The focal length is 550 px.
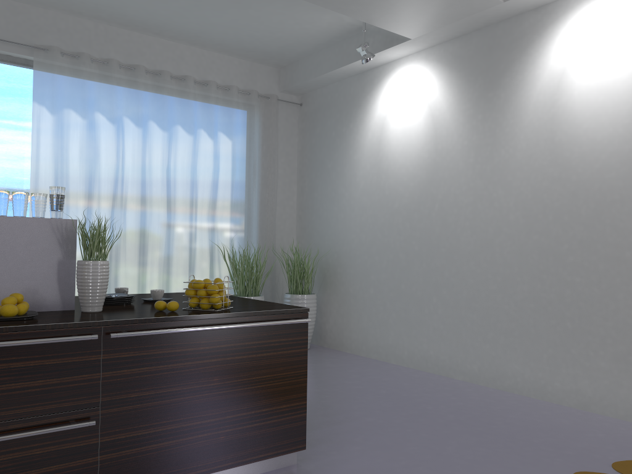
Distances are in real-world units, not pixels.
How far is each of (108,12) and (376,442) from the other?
15.6 feet

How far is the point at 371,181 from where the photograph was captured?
6.06m

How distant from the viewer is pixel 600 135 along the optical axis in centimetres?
408

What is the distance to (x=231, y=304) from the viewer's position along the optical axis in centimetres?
309

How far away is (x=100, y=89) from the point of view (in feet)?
18.6

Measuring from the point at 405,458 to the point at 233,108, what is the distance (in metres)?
4.65

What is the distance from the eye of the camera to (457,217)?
5106 millimetres

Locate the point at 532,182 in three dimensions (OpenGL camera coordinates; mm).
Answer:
(1786, 445, -4506)

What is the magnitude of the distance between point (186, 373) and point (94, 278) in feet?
2.06

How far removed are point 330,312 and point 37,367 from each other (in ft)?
15.1

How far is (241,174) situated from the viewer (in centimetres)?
665

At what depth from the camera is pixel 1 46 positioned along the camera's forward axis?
517 cm

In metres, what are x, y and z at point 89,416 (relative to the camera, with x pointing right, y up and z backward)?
(-0.95, -0.75, -2.28)

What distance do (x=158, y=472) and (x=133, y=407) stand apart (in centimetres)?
34

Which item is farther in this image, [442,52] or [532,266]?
[442,52]

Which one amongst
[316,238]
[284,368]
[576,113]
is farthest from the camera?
[316,238]

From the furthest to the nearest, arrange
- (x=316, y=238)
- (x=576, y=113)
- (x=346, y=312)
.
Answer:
(x=316, y=238), (x=346, y=312), (x=576, y=113)

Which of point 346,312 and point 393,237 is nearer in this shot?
point 393,237

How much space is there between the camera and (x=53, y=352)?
2.21 metres

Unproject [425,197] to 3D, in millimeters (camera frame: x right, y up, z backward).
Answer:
(1086, 395, -5425)

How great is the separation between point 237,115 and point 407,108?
2.11 meters

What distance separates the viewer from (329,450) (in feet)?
10.5

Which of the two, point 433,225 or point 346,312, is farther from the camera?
point 346,312
